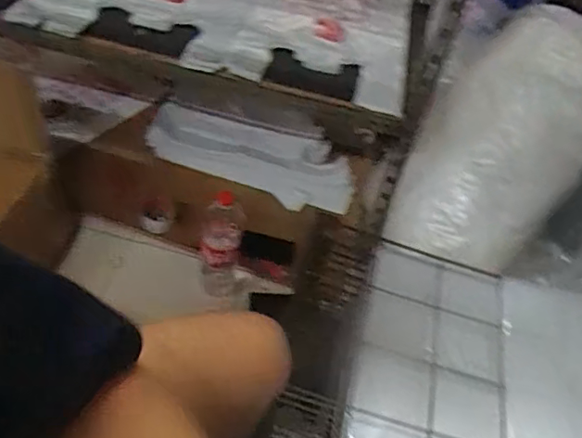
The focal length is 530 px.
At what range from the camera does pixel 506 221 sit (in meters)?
1.173

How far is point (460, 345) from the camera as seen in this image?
0.794 metres

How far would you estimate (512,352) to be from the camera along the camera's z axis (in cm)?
80.2

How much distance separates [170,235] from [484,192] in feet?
2.395

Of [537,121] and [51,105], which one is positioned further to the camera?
[51,105]

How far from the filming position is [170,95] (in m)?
1.394

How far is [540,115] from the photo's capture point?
1168 mm

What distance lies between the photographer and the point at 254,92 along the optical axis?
1.055 m

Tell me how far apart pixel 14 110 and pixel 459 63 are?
1.000 m

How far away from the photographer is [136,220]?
127.5cm

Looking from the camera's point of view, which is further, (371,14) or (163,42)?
(371,14)

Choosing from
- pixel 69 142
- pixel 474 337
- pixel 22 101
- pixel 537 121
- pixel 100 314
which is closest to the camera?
pixel 100 314

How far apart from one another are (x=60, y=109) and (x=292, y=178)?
2.290 feet

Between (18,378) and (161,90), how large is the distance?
111.9 cm

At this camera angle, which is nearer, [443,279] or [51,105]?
[443,279]

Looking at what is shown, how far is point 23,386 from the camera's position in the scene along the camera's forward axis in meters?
0.383

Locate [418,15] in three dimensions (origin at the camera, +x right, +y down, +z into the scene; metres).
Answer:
(0.333, -0.531, 1.381)

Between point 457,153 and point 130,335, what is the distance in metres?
0.936

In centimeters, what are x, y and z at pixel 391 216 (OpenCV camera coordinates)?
(23.0, -0.5, 121.2)

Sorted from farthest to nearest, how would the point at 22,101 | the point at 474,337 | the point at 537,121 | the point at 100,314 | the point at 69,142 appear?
the point at 69,142, the point at 537,121, the point at 22,101, the point at 474,337, the point at 100,314

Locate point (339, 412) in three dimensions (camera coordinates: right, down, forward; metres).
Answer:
(0.067, 0.267, 0.730)

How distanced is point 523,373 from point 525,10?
89.6 cm

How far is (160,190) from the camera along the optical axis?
1.429m
